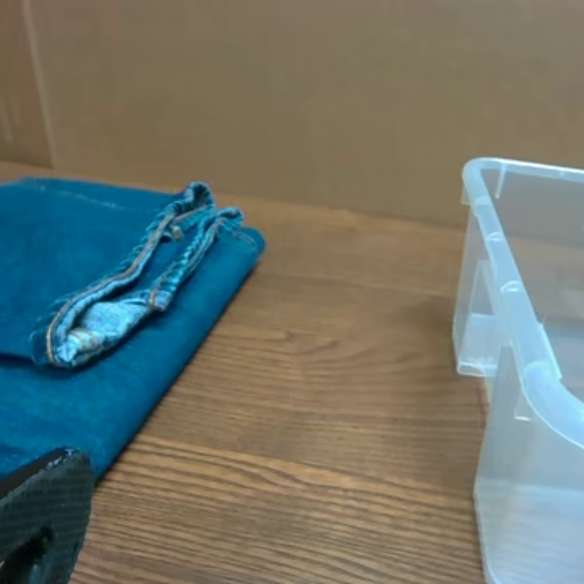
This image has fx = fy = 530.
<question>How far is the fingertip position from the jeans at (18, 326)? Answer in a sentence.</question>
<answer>The gap is 10.7 inches.</answer>
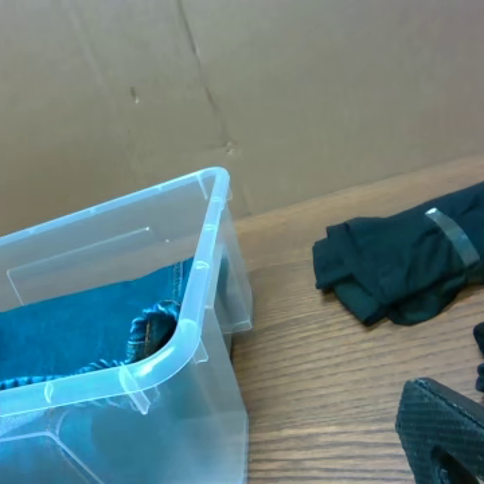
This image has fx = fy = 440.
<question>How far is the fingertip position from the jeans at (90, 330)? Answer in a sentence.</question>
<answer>The gap is 12.6 inches.</answer>
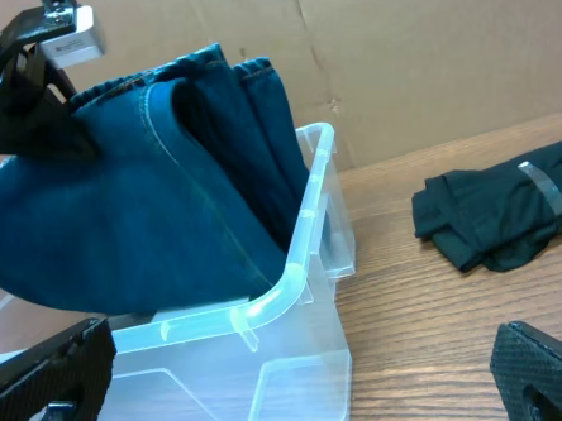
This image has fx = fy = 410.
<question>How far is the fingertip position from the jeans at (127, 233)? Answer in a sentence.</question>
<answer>The gap is 10.8 inches.</answer>
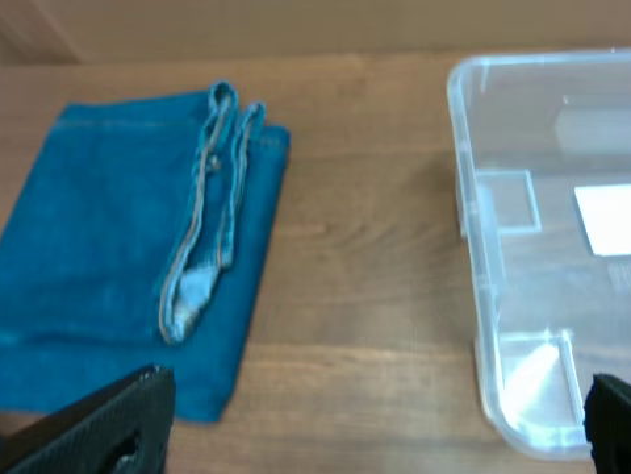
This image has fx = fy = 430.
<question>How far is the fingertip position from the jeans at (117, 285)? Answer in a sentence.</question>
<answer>The gap is 13.3 inches.</answer>
